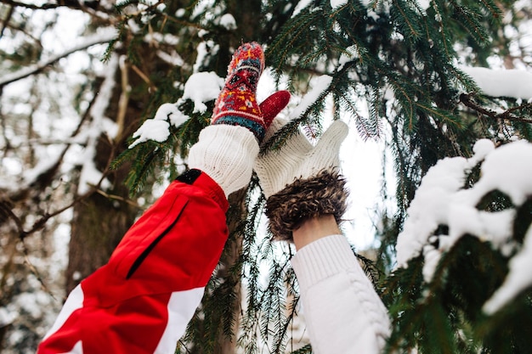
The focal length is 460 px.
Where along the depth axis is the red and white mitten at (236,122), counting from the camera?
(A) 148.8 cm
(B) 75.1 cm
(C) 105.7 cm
B
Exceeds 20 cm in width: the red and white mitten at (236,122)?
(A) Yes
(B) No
B
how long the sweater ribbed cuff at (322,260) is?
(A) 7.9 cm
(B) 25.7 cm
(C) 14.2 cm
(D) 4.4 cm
A
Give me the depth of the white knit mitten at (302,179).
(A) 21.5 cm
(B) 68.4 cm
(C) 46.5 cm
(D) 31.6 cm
B
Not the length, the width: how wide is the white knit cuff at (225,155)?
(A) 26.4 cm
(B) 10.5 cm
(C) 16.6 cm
B
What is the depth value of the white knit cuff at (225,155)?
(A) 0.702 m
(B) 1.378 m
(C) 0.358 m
A
